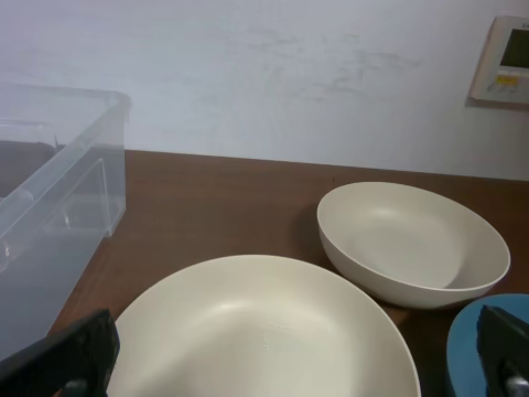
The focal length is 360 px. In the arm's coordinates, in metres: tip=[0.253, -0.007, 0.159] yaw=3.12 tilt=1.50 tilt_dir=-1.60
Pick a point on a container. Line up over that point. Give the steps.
Container: pixel (23, 235)
Spot straight below the gripper: below the picture
Error right in the picture ≈ -0.172 m
Error up in the picture ≈ 0.128 m
Picture right, in the arm's axes = (cos(yaw), sin(yaw)) = (cos(3.12), sin(3.12)) = (-1.000, 0.022)
Picture up, in the arm's axes = (-sin(yaw), cos(yaw)) = (-0.022, -1.000)
Move = error right × picture right + error up × picture up = -0.172 × (-1.000, 0.022) + 0.128 × (-0.022, -1.000) = (0.169, -0.132) m
Target = tip + move = (0.253, -0.007) + (0.169, -0.132) = (0.422, -0.139) m
Length of the move = √(0.169² + (-0.132)²) = 0.214 m
Lined up already (within 0.02 m)? 0.214 ≥ 0.02, so no
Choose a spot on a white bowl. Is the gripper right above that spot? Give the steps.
White bowl: pixel (410, 244)
Spot straight below the gripper: below the picture
Error right in the picture ≈ 0.166 m
Error up in the picture ≈ 0.295 m
Picture right, in the arm's axes = (cos(yaw), sin(yaw)) = (cos(3.12), sin(3.12)) = (-1.000, 0.022)
Picture up, in the arm's axes = (-sin(yaw), cos(yaw)) = (-0.022, -1.000)
Move = error right × picture right + error up × picture up = 0.166 × (-1.000, 0.022) + 0.295 × (-0.022, -1.000) = (-0.172, -0.291) m
Target = tip + move = (0.253, -0.007) + (-0.172, -0.291) = (0.081, -0.298) m
Length of the move = √((-0.172)² + (-0.291)²) = 0.338 m
Lined up (within 0.02 m)? 0.338 ≥ 0.02, so no
